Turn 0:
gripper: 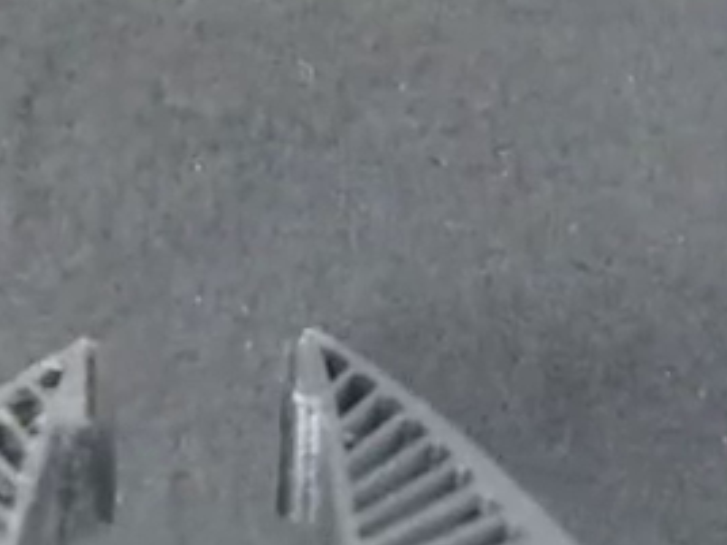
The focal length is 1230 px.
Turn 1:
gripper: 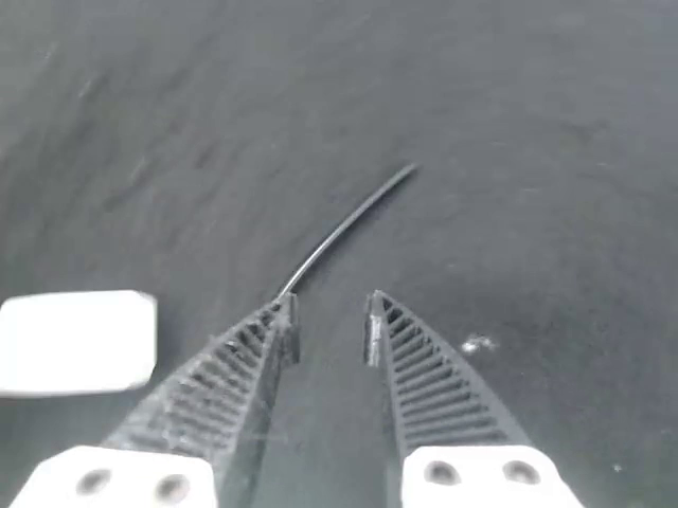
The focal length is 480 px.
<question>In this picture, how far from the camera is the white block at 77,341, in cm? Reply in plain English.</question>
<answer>Estimated at 16.5cm.</answer>
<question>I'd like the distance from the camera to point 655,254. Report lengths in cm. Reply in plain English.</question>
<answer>Maybe 19.6cm.</answer>
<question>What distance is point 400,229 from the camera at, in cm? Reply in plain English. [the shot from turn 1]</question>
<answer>It's 19.4cm away.</answer>
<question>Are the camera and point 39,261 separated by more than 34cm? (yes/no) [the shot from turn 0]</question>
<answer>No.</answer>
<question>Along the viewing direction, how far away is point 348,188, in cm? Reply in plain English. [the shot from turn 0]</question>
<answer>It's about 19.0cm away.</answer>
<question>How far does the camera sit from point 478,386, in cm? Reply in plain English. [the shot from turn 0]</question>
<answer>About 18.0cm.</answer>
